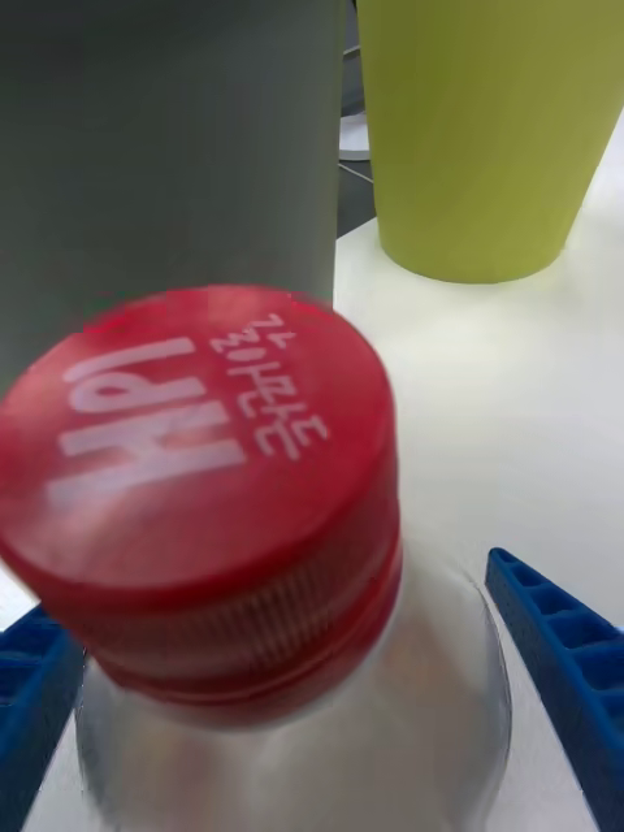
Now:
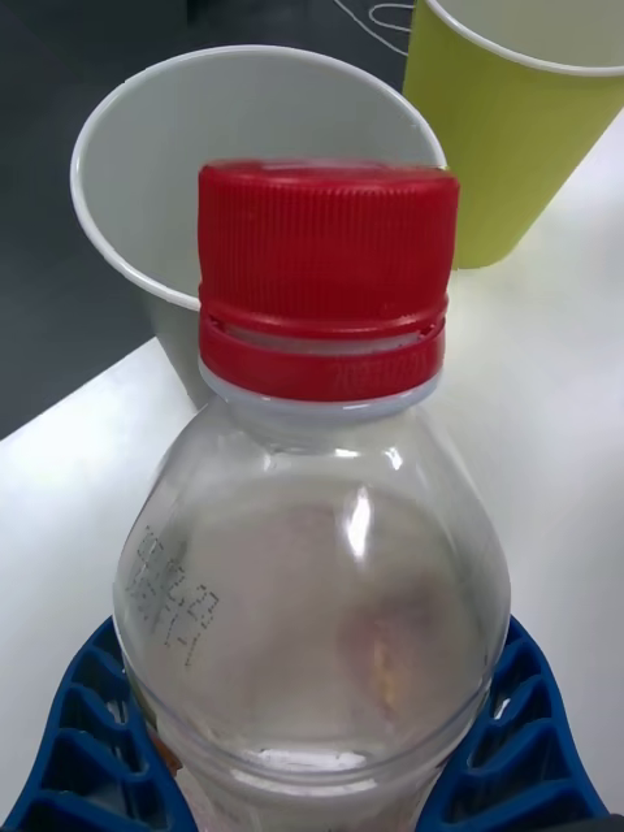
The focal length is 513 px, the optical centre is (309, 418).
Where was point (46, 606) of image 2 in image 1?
out of view
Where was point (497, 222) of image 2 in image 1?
[524, 190]
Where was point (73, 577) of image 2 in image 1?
out of view
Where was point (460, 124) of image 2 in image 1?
[431, 28]
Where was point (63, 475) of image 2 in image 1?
out of view
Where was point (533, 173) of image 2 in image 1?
[559, 86]
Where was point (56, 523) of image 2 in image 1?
out of view
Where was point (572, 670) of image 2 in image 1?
out of view
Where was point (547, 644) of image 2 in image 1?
out of view
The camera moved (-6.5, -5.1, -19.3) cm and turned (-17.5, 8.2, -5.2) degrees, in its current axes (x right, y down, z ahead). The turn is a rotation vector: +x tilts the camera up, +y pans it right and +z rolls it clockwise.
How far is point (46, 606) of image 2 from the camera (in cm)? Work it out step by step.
Match in image 1: out of view, so can't triangulate
Depth by eye ≈ 38.9 cm
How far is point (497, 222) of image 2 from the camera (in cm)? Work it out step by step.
Match in image 1: (524, 190)
Lens distortion: small
Corrected for the turn = (524, 190) rotated by (17.5, -8.2, 5.2) degrees = (505, 9)
Disparity in y = 9 - 222 = -213 px
Pixels from centre = 9 - 418 = -409 px
Depth = (focal length * move down - pixels from centre * move ahead) / disparity = (513 * (-5.1) - (-409) * (-19.3)) / (-213) = (-2616.3 - 7893.7) / (-213) = -10510 / (-213) = 49.3 cm
